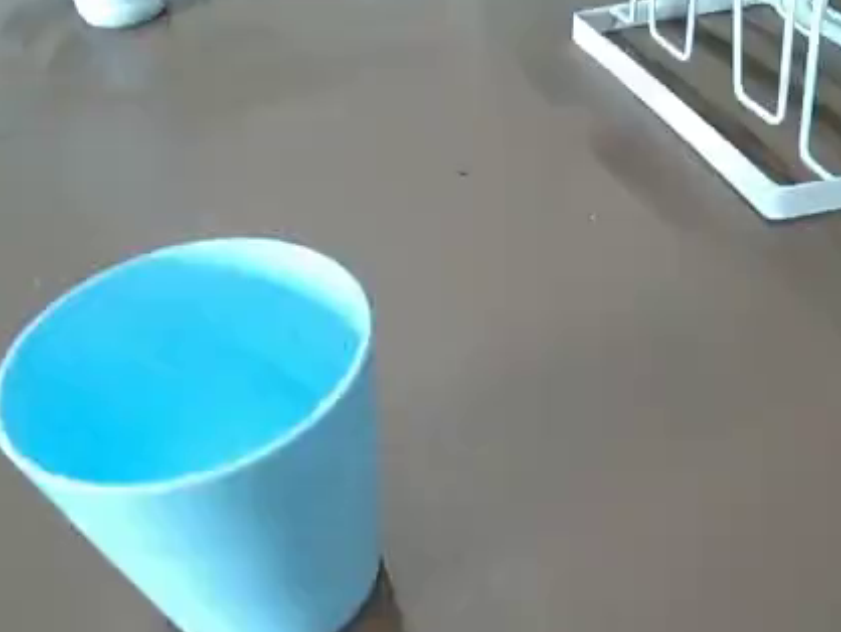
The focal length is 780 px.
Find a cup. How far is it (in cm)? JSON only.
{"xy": [184, 401], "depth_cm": 20.4}
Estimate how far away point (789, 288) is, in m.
0.28
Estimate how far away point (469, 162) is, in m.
0.37
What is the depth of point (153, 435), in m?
0.20
